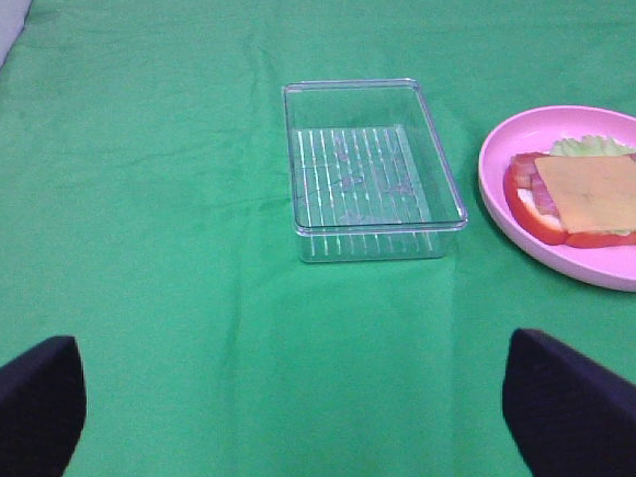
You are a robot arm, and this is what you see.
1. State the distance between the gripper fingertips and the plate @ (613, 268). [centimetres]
40.7 cm
